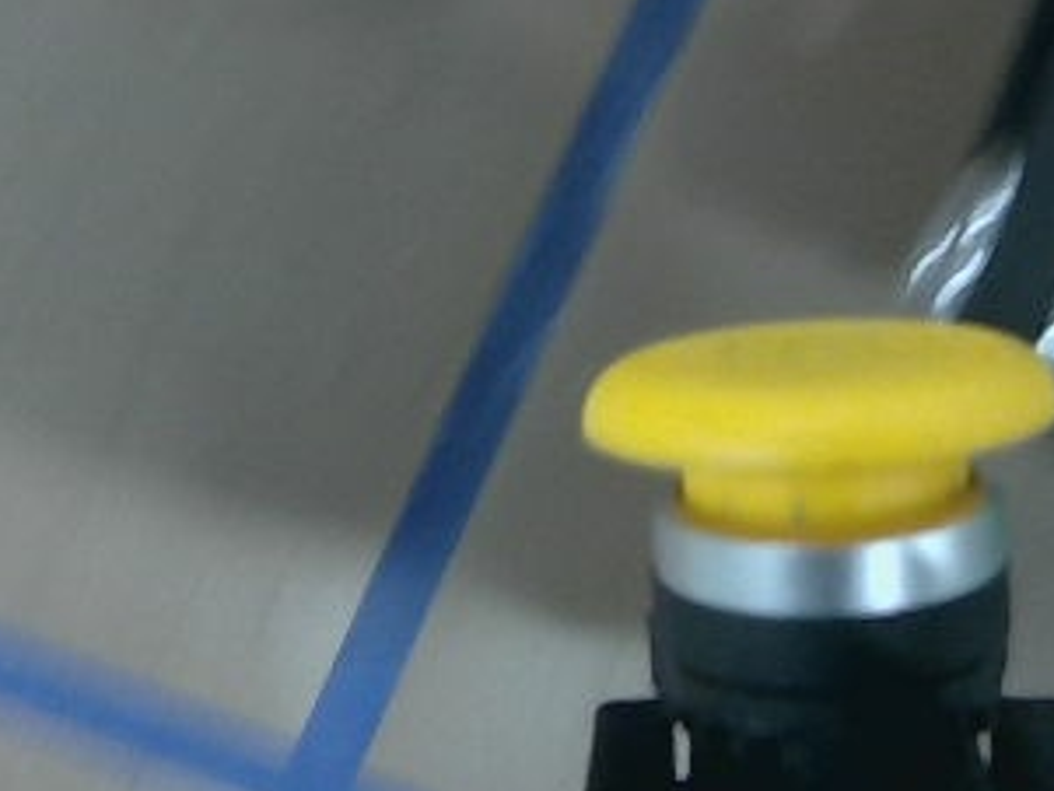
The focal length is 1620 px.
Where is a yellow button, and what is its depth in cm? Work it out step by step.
Position in the image: (821, 425)
Edges: (586, 430), (1041, 430)
Size in pixels = 1041 - 586 = 455 px
Real size ~ 3.7 cm
Depth = focal length * real size / size in pixels = 1620 * 3.7 / 455 = 13.2 cm
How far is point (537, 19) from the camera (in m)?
0.252
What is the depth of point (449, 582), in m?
0.251
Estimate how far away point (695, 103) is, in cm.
25.4
